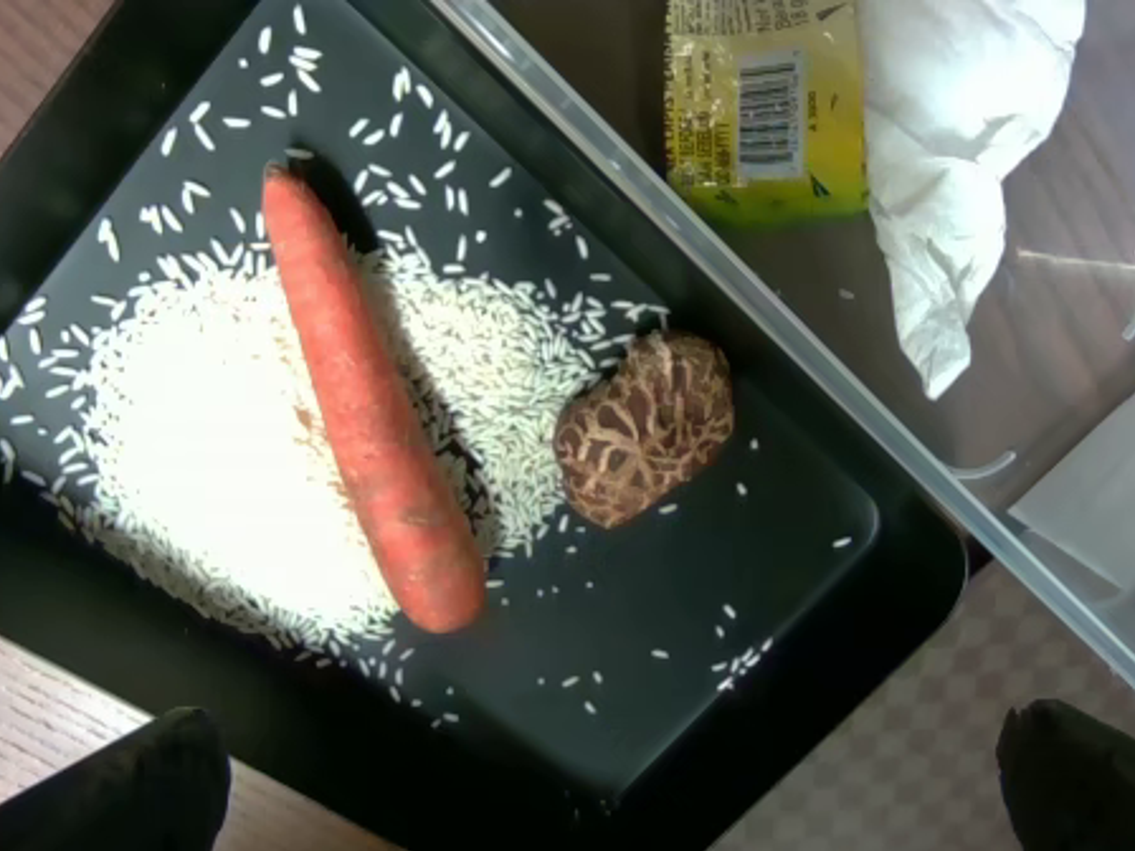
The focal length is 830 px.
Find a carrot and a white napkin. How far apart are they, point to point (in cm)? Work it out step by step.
Carrot: at (411, 517), depth ~ 22.9 cm
White napkin: at (969, 59), depth ~ 21.7 cm
Difference in the image plane ~ 19.4 cm
Depth difference = 22.9 - 21.7 = 1.2 cm
Distance = sqrt(difference in the image plane**2 + depth difference**2) = sqrt(19.4**2 + 1.2**2) = 19.4 cm
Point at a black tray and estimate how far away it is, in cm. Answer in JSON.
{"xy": [563, 801], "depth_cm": 30.9}
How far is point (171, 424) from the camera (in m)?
0.235
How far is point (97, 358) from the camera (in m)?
0.225
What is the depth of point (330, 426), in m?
0.223
